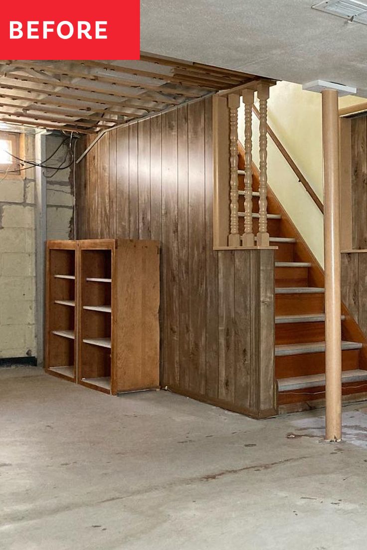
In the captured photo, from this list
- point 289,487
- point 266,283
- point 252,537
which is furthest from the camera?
point 266,283

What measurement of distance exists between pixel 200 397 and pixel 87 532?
250 centimetres

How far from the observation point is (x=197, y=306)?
5.17 metres

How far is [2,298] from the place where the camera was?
661 cm

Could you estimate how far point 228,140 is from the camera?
492 cm

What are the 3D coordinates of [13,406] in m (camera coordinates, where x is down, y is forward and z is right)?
(0.98, 4.95, -1.27)

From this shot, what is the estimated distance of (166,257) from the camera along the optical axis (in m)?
5.52

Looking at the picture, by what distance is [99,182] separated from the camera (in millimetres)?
6477

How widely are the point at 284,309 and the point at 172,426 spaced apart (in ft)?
4.71

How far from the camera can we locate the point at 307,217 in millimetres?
5941

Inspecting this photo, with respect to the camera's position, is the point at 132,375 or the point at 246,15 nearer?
the point at 246,15

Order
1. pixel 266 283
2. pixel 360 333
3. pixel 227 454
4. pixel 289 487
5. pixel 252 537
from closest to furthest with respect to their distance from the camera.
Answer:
pixel 252 537 → pixel 289 487 → pixel 227 454 → pixel 266 283 → pixel 360 333

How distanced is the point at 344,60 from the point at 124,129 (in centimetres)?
286

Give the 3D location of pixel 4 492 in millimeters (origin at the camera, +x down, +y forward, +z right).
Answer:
(1027, 3123, -844)

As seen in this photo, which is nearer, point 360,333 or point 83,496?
point 83,496

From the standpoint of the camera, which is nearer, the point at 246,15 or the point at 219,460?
the point at 246,15

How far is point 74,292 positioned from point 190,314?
5.08 ft

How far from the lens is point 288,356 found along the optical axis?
16.1 feet

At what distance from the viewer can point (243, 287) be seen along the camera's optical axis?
469cm

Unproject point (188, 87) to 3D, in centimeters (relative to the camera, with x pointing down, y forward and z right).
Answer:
(-139, 493, 4)

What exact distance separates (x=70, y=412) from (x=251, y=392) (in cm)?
131

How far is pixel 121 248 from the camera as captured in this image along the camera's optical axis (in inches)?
213

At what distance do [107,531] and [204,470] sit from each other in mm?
888
